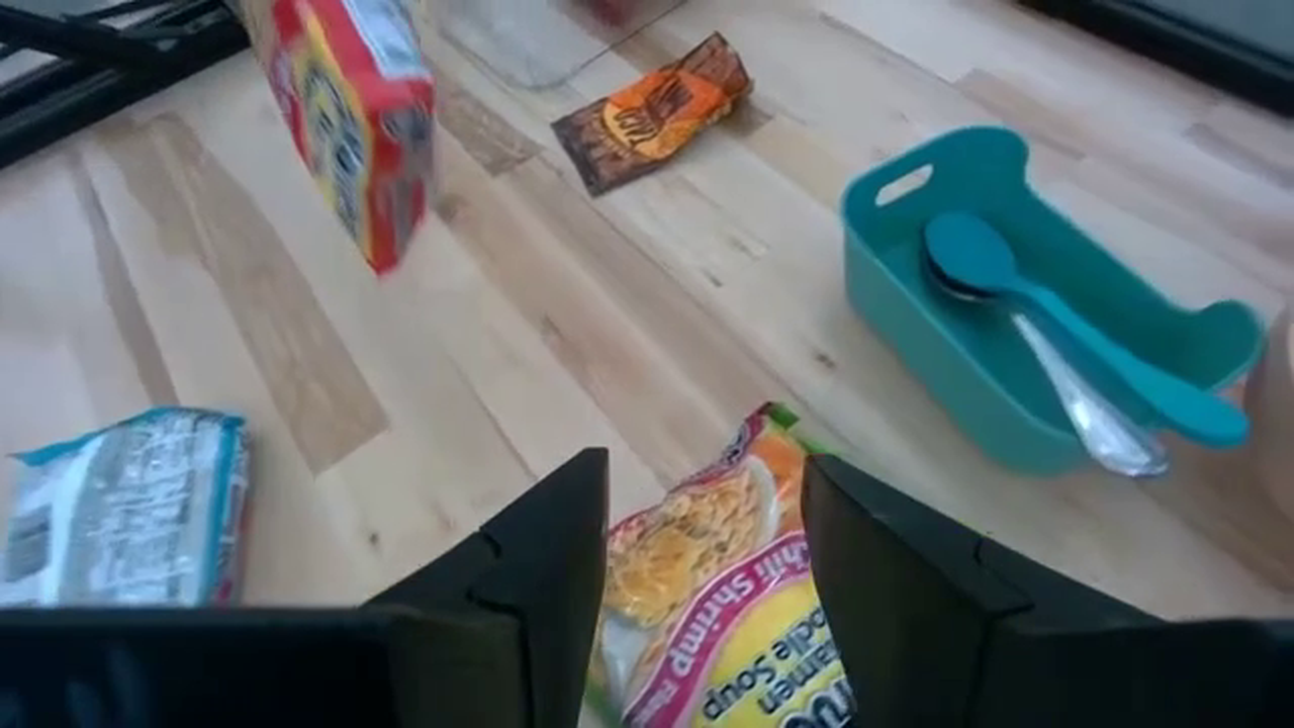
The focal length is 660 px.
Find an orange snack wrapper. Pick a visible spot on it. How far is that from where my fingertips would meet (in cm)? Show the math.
Where the fingertips would meet: pixel (711, 477), depth ≈ 10.9 cm
Orange snack wrapper: pixel (631, 130), depth ≈ 42.4 cm
Ahead = object depth - fingertip depth = 42.4 - 10.9 = 31.5 cm
Right of the fingertips ≈ -2.0 cm
Down from the fingertips ≈ -17.0 cm
Total distance = √(ahead² + right² + down²) = √(31.5² + (-2.0)² + (-17.0)²) = 35.9 cm
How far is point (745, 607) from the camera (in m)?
0.232
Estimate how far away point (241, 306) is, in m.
0.395
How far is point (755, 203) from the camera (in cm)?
38.6
